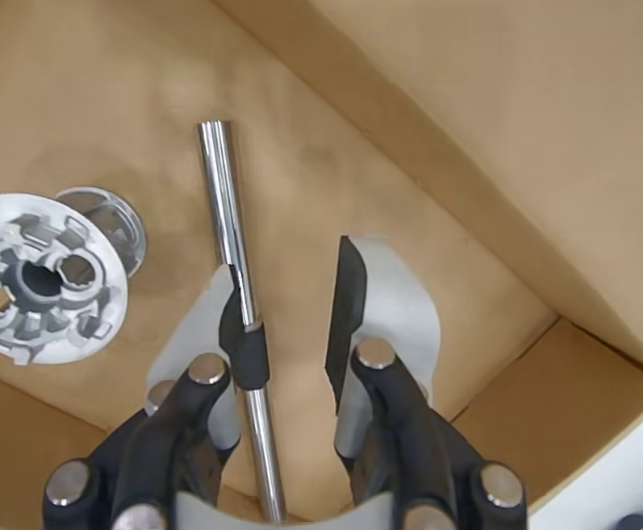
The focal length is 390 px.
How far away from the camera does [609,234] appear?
132mm

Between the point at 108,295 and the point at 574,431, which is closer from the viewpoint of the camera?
the point at 108,295

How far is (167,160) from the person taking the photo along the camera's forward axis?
15.6 centimetres

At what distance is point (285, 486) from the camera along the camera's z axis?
23.0 cm

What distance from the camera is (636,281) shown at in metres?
0.141

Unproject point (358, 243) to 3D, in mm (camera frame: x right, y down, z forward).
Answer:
(10, -5, 114)

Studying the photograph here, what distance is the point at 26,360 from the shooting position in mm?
123

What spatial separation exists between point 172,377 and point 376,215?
0.393 ft

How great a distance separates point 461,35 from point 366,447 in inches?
4.09

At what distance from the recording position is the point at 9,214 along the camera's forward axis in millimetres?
107

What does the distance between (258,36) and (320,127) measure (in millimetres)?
42

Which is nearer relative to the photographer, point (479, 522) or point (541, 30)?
point (479, 522)

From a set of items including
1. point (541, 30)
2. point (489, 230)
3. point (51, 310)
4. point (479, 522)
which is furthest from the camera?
point (489, 230)

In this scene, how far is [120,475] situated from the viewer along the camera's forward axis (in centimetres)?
6.6

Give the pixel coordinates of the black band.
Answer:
(252,359)

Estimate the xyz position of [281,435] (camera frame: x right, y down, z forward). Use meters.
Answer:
(-0.023, 0.096, 0.216)

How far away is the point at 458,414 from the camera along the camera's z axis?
0.225 meters

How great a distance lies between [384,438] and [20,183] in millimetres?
168
